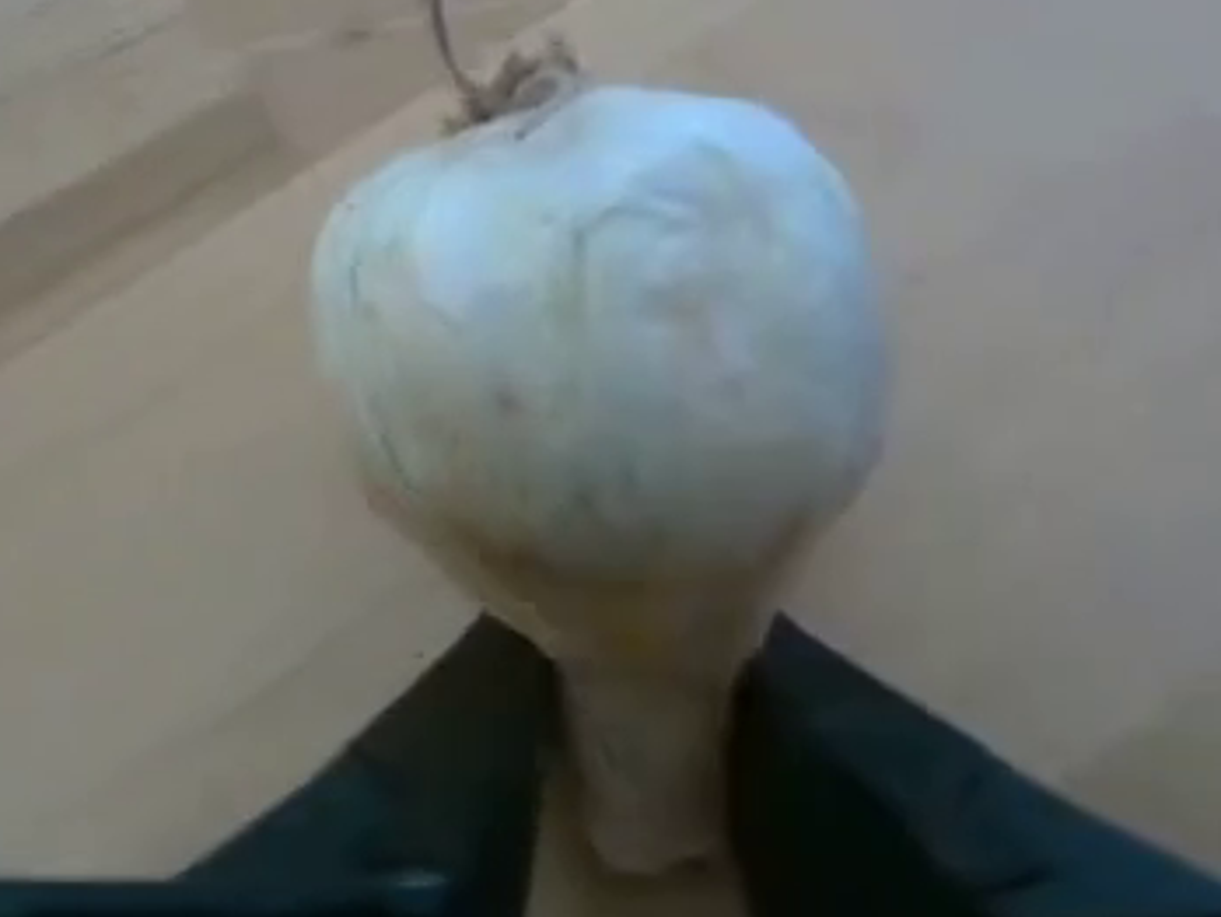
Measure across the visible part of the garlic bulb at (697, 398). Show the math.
Actual span ≈ 3.9 cm
Opposite edges: (441, 563), (872, 287)
Span in pixels = sqrt((872 - 441)^2 + (563 - 287)^2) = 512 px
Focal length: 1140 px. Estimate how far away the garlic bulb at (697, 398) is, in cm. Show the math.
Depth = focal length * actual span / span in pixels = 1140 * 3.9 / 512 = 8.7 cm
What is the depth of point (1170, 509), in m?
0.108
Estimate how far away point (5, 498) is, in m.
0.123
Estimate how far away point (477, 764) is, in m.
0.072
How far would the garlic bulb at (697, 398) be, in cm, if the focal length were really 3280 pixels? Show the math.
Depth = focal length * actual span / span in pixels = 3280 * 3.9 / 512 = 25.0 cm
